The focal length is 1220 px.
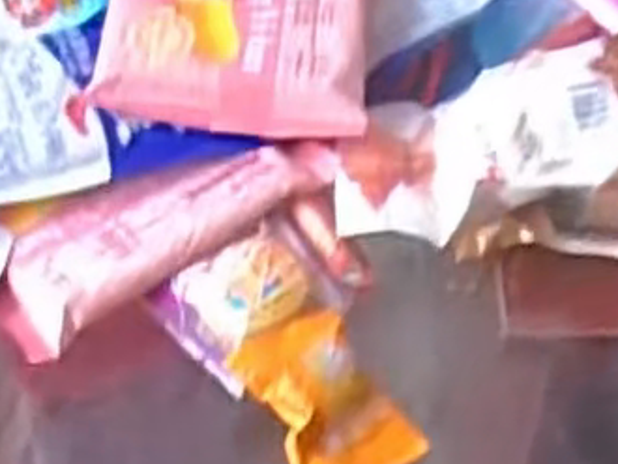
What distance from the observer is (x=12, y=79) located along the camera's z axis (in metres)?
0.480

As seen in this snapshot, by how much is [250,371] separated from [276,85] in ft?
0.388

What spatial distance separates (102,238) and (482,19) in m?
0.189

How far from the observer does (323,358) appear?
412mm

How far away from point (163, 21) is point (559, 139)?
0.522 ft

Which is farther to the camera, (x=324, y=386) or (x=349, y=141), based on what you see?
(x=349, y=141)

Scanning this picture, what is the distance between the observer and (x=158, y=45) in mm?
476

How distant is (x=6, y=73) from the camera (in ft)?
1.582

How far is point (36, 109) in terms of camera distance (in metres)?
0.472

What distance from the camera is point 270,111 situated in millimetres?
476

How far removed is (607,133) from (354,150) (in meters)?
0.099

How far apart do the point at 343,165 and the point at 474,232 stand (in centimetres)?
5.6

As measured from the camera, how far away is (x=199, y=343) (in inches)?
17.20

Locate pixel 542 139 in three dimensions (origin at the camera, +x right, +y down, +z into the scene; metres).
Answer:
(0.084, -0.033, 0.442)

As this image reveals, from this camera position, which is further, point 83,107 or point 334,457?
point 83,107

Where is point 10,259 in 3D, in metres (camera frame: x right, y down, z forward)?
(-0.108, 0.010, 0.447)

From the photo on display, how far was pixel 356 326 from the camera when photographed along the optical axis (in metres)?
0.930

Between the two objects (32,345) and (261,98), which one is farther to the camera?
(261,98)

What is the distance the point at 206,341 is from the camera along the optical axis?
43.6 centimetres

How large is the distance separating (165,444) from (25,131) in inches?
18.09

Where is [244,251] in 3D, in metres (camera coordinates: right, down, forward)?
(-0.023, 0.007, 0.445)
